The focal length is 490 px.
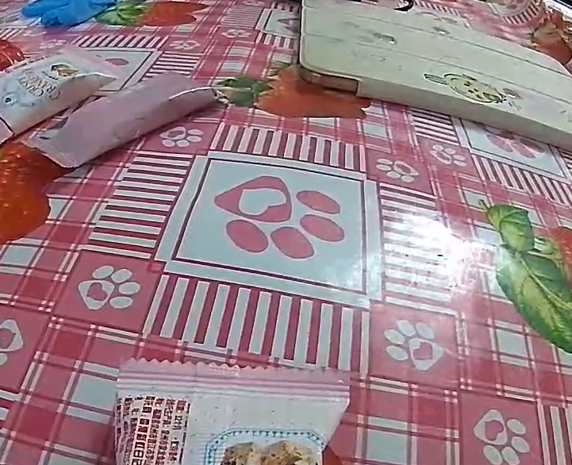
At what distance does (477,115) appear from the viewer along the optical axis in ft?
0.879

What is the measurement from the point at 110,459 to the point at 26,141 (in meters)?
0.147

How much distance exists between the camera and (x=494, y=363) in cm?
14.3

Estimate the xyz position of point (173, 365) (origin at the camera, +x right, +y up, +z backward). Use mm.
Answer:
(-27, -32, -113)

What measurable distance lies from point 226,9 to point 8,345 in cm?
33.1

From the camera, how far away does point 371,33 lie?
0.330 metres

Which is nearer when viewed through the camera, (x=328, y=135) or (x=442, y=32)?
(x=328, y=135)

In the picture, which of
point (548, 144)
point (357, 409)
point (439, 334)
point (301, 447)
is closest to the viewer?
point (301, 447)

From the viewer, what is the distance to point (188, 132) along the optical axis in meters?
0.216

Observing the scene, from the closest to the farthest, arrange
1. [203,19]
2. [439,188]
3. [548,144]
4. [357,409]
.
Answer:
[357,409] → [439,188] → [548,144] → [203,19]

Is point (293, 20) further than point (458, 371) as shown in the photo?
Yes

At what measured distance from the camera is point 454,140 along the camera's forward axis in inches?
9.79

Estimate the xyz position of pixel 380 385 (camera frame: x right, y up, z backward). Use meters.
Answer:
(0.028, -0.042, -0.132)

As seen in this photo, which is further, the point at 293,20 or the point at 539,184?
the point at 293,20

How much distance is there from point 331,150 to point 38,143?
12.5cm

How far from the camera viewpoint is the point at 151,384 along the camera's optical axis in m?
0.109

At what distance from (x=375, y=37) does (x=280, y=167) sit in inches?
7.02

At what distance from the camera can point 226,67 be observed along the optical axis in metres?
0.275

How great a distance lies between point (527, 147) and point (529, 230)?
3.59 inches

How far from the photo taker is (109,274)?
0.148 meters

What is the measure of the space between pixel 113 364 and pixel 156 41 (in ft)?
0.816

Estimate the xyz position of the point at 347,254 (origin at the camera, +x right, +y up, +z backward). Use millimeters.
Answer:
(21, -7, -169)

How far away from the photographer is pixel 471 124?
26.9cm
